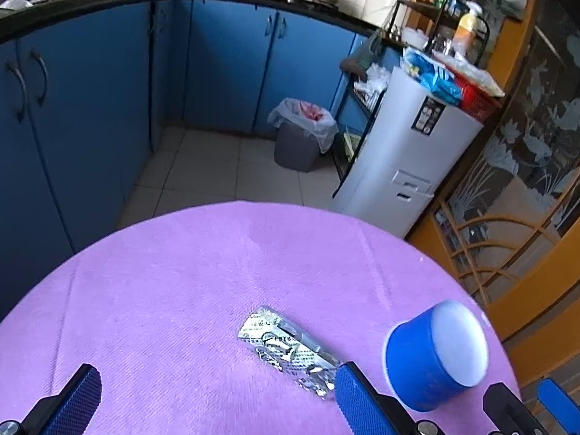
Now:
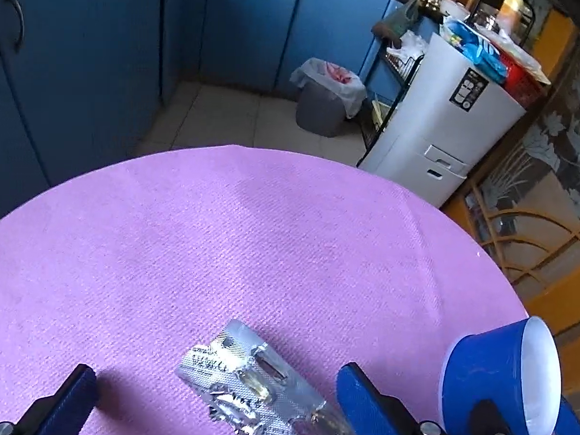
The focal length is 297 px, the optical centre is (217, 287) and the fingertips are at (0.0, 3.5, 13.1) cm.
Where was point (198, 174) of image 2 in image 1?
[222, 222]
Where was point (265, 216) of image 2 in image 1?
[267, 247]
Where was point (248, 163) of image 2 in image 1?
[253, 214]
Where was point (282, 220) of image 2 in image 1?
[276, 249]
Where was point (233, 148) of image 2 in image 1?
[241, 204]
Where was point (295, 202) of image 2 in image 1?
[284, 239]
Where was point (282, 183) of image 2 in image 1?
[276, 226]
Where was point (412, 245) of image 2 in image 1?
[366, 259]
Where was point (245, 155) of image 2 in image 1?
[250, 209]
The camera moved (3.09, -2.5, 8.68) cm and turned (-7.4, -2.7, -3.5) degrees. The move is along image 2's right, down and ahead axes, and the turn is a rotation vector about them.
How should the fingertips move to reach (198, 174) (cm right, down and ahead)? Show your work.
Same point in image 1: (222, 222)
Lens distortion: small
With the camera's turn undone = (222, 222) rotated by (7.4, 2.7, 3.5) degrees = (242, 181)
Parallax in x = 242 - 198 = 44 px
Pixels from centre = 242 - 217 = 25 px
Depth = (focal length × move right - pixels from centre × move ahead) / parallax = (297 × 3.09 - 25 × 8.68) / 44 = (917.73 - 217) / 44 = 700.73 / 44 = 15.9 cm
Right of the camera ≈ -1.1 cm
Down from the camera ≈ -6.4 cm
From the fingertips = (right, down, depth) - fingertips = (-1.1, -6.4, 15.9) - (0.0, 3.5, 13.1) = (-1.1, -9.9, 2.8) cm
Would the fingertips close on that exact spot? no
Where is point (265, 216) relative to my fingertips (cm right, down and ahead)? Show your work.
Same point in image 1: (267, 247)
Lens distortion: small
With the camera's turn undone = (267, 247) rotated by (7.4, 2.7, 3.5) degrees = (287, 210)
Parallax in x = 287 - 265 = 22 px
Pixels from centre = 287 - 217 = 70 px
Depth = (focal length × move right - pixels from centre × move ahead) / parallax = (297 × 3.09 - 70 × 8.68) / 22 = (917.73 - 607.6) / 22 = 310.13 / 22 = 14.1 cm
Right of the camera ≈ 2.4 cm
Down from the camera ≈ -3.5 cm
From the fingertips = (right, down, depth) - fingertips = (2.4, -3.5, 14.1) - (0.0, 3.5, 13.1) = (2.4, -7.0, 1.0) cm
Would the fingertips close on that exact spot? no
